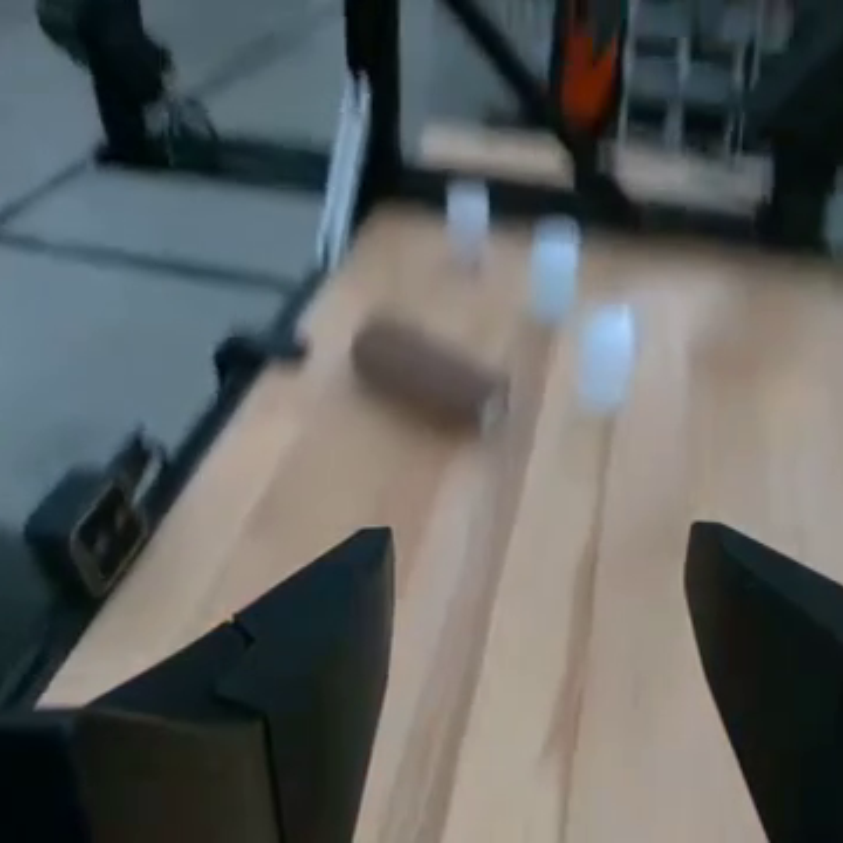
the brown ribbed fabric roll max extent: 4.2 in
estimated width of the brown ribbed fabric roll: 1.8 in
